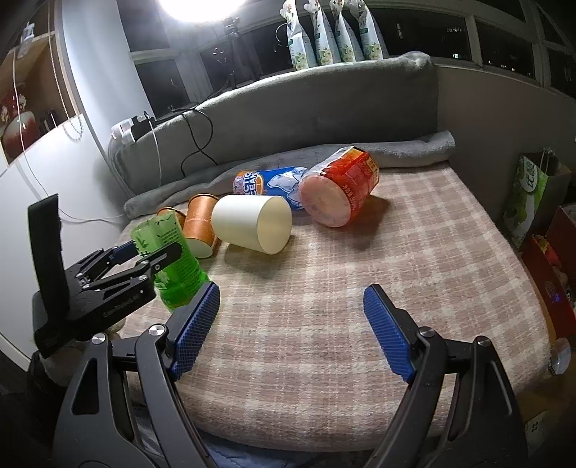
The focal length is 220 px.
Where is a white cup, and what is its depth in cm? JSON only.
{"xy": [251, 221], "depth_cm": 24.8}
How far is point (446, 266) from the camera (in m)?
0.193
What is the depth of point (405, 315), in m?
0.083
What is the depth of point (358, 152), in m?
0.280
